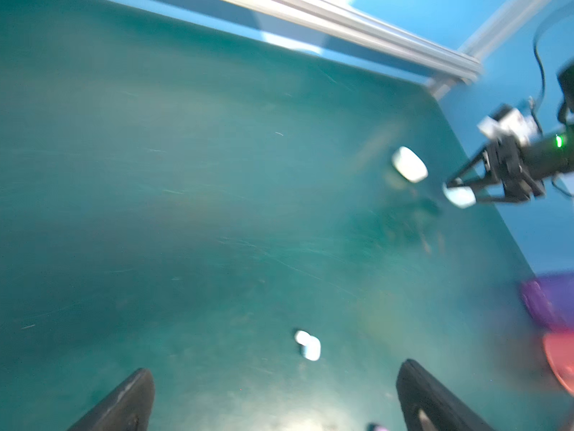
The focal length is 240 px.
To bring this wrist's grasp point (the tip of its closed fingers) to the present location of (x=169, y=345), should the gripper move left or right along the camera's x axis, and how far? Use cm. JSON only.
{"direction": "left", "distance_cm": 9.3}

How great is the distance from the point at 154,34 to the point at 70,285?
0.313 metres

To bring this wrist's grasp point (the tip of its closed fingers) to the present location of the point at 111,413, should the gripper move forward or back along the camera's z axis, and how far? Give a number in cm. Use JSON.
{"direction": "back", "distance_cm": 2.8}

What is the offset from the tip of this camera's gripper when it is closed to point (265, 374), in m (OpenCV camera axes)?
(-0.014, 0.081, 0.129)

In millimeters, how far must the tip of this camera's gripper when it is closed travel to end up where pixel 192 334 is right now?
144

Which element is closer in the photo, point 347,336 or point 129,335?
point 129,335

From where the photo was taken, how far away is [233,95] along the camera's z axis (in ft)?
1.157

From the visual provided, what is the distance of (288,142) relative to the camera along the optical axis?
365 millimetres

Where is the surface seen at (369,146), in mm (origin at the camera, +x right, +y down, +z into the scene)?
(147, -112, 464)

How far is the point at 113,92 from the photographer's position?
0.874 ft

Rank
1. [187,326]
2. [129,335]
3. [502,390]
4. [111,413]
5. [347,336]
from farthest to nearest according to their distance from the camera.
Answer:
[502,390] > [347,336] > [187,326] > [129,335] > [111,413]

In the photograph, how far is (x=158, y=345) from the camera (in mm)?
187

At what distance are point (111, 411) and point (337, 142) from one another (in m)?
0.419

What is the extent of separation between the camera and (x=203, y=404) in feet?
0.604

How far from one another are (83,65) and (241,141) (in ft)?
0.600

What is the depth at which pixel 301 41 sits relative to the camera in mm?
478

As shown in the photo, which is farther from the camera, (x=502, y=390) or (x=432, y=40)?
(x=432, y=40)

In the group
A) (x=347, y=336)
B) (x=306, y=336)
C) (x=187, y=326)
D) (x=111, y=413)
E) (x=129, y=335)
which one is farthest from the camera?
(x=347, y=336)

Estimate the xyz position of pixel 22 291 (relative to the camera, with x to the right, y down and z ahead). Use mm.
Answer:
(-198, 52, 162)

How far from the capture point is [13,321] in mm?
153

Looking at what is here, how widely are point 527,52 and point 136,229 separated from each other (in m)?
0.834

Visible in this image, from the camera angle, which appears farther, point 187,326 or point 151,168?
point 151,168

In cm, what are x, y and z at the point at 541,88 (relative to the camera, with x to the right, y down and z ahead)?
(54.2, -24.9, 58.9)

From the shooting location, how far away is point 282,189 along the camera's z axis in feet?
1.059

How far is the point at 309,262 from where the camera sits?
0.966 ft

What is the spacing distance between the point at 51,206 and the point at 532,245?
879 mm

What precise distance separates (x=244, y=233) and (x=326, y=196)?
0.467 feet
